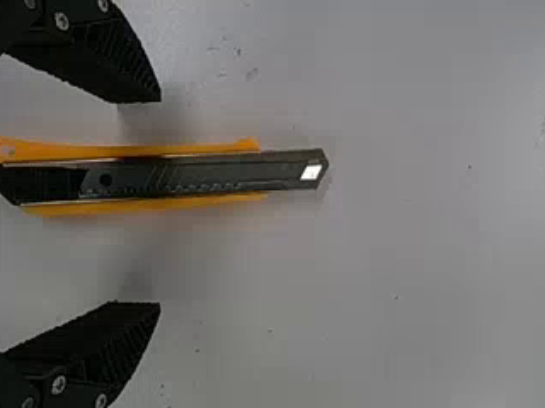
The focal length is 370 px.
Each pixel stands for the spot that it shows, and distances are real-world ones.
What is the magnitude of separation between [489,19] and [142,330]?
0.228 metres

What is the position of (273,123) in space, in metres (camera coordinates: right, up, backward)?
(0.001, 0.040, -0.185)

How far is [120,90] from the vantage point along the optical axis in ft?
0.527

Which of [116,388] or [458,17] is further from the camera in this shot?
[458,17]

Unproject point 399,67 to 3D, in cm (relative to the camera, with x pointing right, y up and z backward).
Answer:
(6.6, 7.1, -18.6)

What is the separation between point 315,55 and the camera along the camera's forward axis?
18.5cm

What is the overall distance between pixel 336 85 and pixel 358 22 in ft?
0.115

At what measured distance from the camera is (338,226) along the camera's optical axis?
185 millimetres

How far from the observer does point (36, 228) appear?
0.183m

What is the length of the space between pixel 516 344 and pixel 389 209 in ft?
0.326

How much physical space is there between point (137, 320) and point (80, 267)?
0.164 ft

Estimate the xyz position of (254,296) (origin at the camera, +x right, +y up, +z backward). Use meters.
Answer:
(-0.009, -0.046, -0.185)

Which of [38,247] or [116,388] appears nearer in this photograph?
[116,388]

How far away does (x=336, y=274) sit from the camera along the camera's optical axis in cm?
18.5

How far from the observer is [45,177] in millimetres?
163

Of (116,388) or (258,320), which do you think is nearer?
(116,388)

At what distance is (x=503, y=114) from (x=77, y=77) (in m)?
0.201

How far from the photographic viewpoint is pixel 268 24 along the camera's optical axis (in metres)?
0.185

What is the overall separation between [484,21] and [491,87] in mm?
35

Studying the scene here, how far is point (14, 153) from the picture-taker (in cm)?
16.8

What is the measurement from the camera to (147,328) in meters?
0.160
